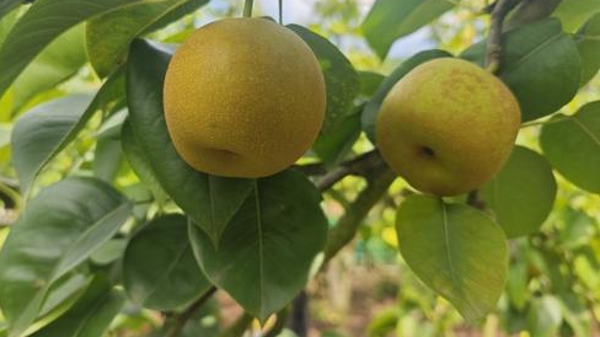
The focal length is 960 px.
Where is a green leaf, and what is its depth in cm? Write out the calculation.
Pixel: (164, 154)
Edges: (132, 43), (220, 235)
Apparent span = √((220 − 132)² + (235 − 43)²) = 211 px
Physical span ≈ 11.0 cm
Distance from the camera = focal length × physical span ÷ apparent span = 960 × 11.0 ÷ 211 = 50.0 cm
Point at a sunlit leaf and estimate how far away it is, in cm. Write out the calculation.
Pixel: (266, 244)
Edges: (231, 295), (310, 182)
Apparent span = √((310 − 231)² + (295 − 182)²) = 138 px
Physical span ≈ 7.7 cm
Distance from the camera = focal length × physical span ÷ apparent span = 960 × 7.7 ÷ 138 = 53.6 cm
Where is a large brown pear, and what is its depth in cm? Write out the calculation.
Pixel: (244, 99)
Edges: (172, 138), (315, 58)
Apparent span = √((315 − 172)² + (138 − 58)²) = 164 px
Physical span ≈ 7.7 cm
Distance from the camera = focal length × physical span ÷ apparent span = 960 × 7.7 ÷ 164 = 45.1 cm
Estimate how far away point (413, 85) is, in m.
0.519
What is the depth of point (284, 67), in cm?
44.7
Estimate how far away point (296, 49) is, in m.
0.454
